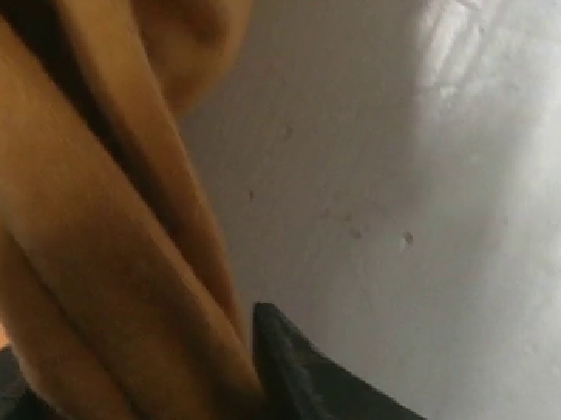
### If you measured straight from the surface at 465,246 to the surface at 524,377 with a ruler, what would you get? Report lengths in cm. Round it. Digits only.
3

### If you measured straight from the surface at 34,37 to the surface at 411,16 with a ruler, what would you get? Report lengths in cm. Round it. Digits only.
8

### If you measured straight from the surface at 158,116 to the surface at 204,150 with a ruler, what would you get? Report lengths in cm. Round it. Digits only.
6

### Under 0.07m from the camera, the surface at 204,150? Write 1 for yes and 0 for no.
0

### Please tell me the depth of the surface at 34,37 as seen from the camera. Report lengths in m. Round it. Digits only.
0.09

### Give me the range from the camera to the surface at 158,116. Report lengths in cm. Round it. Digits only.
9

